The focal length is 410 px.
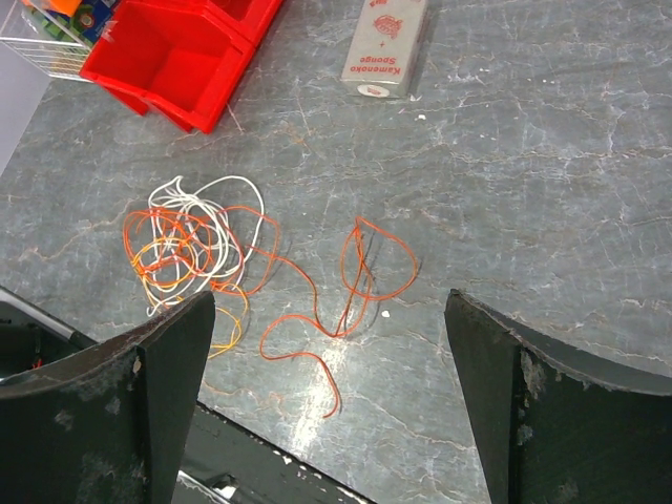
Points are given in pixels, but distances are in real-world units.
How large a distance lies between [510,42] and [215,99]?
320 millimetres

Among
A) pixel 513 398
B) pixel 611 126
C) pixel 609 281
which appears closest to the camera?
pixel 513 398

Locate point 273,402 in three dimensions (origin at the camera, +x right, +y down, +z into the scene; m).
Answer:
(-0.058, 0.143, 0.390)

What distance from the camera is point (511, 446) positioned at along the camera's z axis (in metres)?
0.10

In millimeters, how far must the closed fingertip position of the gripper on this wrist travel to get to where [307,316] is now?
257

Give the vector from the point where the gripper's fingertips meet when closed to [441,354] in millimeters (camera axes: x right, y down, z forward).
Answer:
(95, 69, 204)

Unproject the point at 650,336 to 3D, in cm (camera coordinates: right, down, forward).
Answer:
(24.0, 6.4, 30.8)

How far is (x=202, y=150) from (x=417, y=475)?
0.42 meters

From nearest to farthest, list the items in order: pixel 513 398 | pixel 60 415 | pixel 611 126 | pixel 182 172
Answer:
pixel 60 415 < pixel 513 398 < pixel 611 126 < pixel 182 172

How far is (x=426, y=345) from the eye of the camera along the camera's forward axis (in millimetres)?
359

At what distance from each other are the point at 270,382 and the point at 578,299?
28.2cm

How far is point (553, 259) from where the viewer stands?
344 millimetres

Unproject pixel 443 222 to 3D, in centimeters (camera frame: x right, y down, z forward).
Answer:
(10.2, -2.8, 38.3)

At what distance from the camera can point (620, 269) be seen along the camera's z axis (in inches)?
12.84

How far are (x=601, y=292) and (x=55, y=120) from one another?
0.74 m

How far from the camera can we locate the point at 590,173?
13.86 inches

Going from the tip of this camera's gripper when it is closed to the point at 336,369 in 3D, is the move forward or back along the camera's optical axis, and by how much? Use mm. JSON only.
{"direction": "forward", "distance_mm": 230}

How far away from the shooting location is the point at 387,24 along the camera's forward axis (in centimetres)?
42.8

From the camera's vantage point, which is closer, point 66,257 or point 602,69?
point 602,69

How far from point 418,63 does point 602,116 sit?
0.18 m

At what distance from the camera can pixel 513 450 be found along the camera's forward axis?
97 millimetres

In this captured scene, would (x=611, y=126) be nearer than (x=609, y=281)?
No

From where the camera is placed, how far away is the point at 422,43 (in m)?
0.44

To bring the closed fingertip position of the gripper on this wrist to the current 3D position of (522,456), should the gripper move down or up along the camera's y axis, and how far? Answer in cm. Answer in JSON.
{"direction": "down", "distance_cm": 2.8}

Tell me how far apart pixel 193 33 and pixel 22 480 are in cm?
54.8

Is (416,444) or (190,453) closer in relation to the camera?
(416,444)

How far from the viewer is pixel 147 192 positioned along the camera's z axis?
20.19 inches
